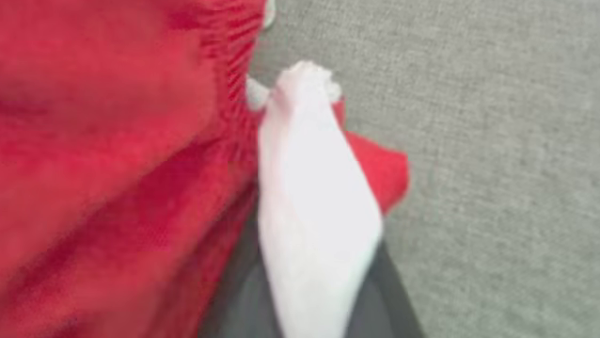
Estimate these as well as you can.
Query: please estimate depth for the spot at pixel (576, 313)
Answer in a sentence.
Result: The distance between the lens and the spot at pixel (576, 313) is 9.2 centimetres.
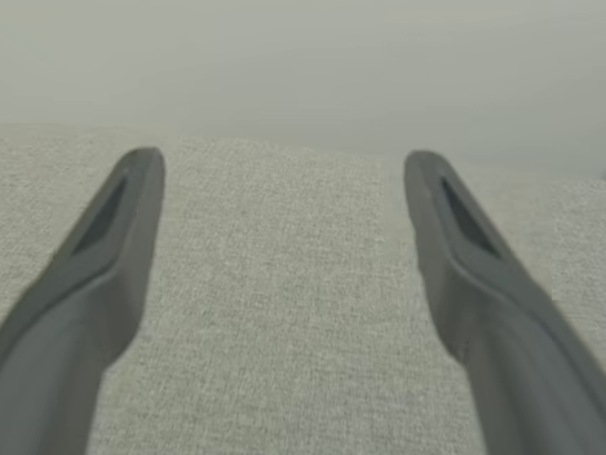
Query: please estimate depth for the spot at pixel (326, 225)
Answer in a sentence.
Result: The distance between the lens and the spot at pixel (326, 225) is 33.7 centimetres.
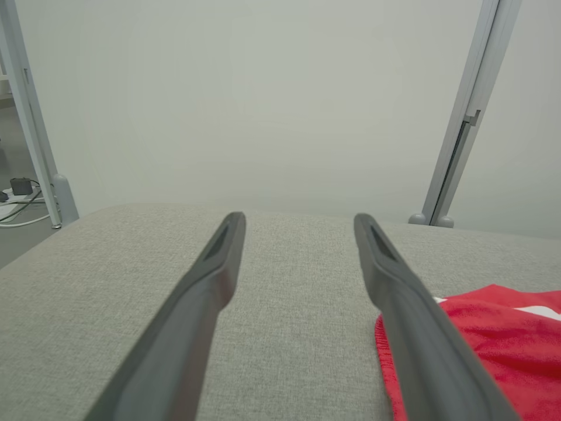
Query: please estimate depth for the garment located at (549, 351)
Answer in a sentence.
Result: The distance between the lens and the garment located at (549, 351) is 17.0 centimetres.
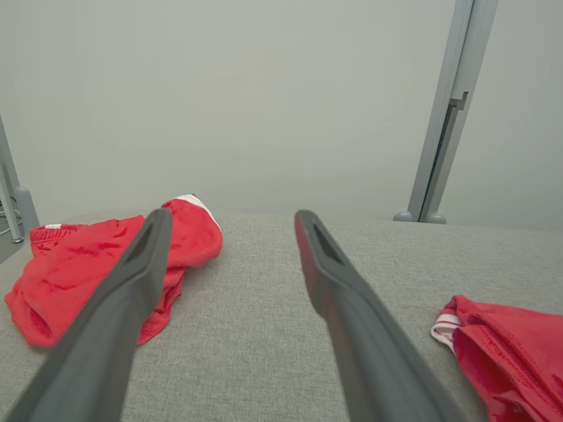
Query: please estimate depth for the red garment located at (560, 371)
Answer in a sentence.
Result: The distance between the lens and the red garment located at (560, 371) is 20.3 centimetres.
